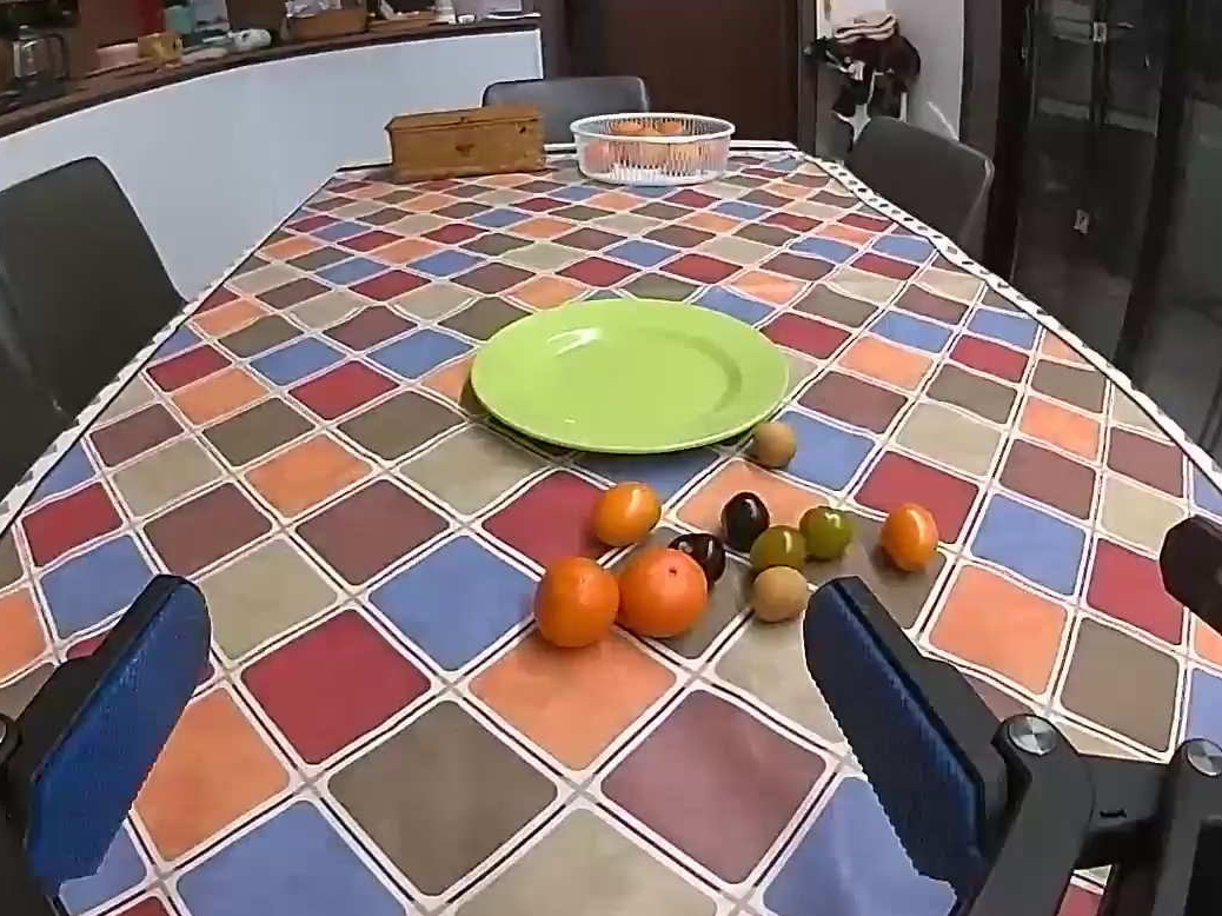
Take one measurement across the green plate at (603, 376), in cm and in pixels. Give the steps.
Real size ~ 21.3 cm
Opposite edges: (471, 375), (788, 375)
Apparent size = 788 - 471 = 317 px
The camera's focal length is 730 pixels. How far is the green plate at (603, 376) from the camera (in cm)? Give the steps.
Distance from the camera = focal length * real size / apparent size = 730 * 21.3 / 317 = 49.1 cm
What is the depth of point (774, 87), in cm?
237.3
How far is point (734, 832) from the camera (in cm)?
21.0
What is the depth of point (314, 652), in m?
0.30
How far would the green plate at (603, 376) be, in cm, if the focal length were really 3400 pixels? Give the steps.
Distance from the camera = focal length * real size / apparent size = 3400 * 21.3 / 317 = 228.5 cm
